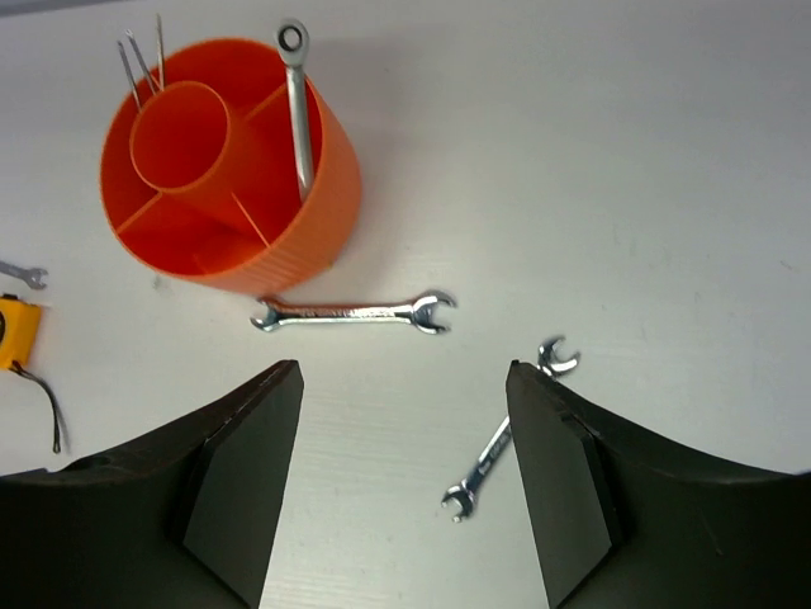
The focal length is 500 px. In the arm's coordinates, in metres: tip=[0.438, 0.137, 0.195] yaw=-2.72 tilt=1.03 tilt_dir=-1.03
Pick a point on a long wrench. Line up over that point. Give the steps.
Long wrench: pixel (356, 314)
Spot straight below the gripper: (465, 380)
Offset right in the picture ≈ -0.075 m
Offset up in the picture ≈ 0.047 m
Picture right, in the arm's axes = (cos(yaw), sin(yaw)) = (cos(-2.72), sin(-2.72)) = (-0.912, -0.409)
Picture up, in the arm's axes = (-sin(yaw), cos(yaw)) = (0.409, -0.912)
Move = offset right × picture right + offset up × picture up = -0.075 × (-0.912, -0.409) + 0.047 × (0.409, -0.912) = (0.088, -0.012) m
New position = tip + move = (0.438, 0.137) + (0.088, -0.012) = (0.526, 0.125) m
Distance to move = √(0.088² + (-0.012)²) = 0.089 m
Already lined up (within 0.02 m)? 0.089 ≥ 0.02, so no
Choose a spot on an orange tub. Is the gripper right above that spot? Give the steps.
Orange tub: pixel (229, 166)
Spot straight below the gripper: (465, 380)
Offset right in the picture ≈ -0.111 m
Offset up in the picture ≈ 0.112 m
Picture right, in the arm's axes = (cos(yaw), sin(yaw)) = (cos(-2.72), sin(-2.72)) = (-0.912, -0.409)
Picture up, in the arm's axes = (-sin(yaw), cos(yaw)) = (0.409, -0.912)
Move = offset right × picture right + offset up × picture up = -0.111 × (-0.912, -0.409) + 0.112 × (0.409, -0.912) = (0.147, -0.057) m
New position = tip + move = (0.438, 0.137) + (0.147, -0.057) = (0.585, 0.080) m
Distance to move = √(0.147² + (-0.057)²) = 0.158 m
Lined up (within 0.02 m)? 0.158 ≥ 0.02, so no
